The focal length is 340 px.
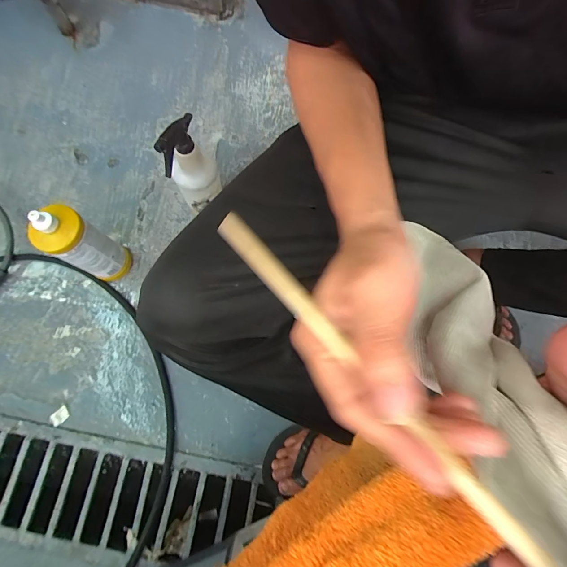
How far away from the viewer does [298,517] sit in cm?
27.8

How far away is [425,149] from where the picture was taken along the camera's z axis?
0.383 m

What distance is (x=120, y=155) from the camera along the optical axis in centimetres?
79.4

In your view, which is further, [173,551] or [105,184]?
[105,184]

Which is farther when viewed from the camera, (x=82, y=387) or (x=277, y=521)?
(x=82, y=387)

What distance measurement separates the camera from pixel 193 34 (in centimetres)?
85.8

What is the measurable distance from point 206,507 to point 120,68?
1.033m

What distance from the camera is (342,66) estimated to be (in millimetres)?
314

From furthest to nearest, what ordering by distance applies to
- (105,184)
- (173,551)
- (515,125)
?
1. (105,184)
2. (173,551)
3. (515,125)

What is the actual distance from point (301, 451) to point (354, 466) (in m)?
0.308

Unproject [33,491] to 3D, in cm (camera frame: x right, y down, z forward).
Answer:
(-45.4, 37.8, 61.2)

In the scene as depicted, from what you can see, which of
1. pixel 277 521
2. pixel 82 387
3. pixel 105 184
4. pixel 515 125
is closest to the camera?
pixel 277 521

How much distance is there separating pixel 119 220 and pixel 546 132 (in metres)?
0.771

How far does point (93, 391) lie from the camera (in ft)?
2.218

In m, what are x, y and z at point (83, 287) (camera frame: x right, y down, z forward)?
(-0.429, 0.009, 0.722)

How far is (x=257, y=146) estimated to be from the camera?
2.648 ft

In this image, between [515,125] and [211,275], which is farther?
[515,125]

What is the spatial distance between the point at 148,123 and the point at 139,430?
0.693m

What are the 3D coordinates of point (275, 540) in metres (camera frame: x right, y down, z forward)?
(-0.006, 0.197, 0.259)

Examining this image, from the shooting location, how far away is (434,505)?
0.749 feet

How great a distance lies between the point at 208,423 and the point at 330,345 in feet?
1.881

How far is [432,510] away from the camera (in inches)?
8.86

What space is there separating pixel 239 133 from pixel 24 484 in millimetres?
851
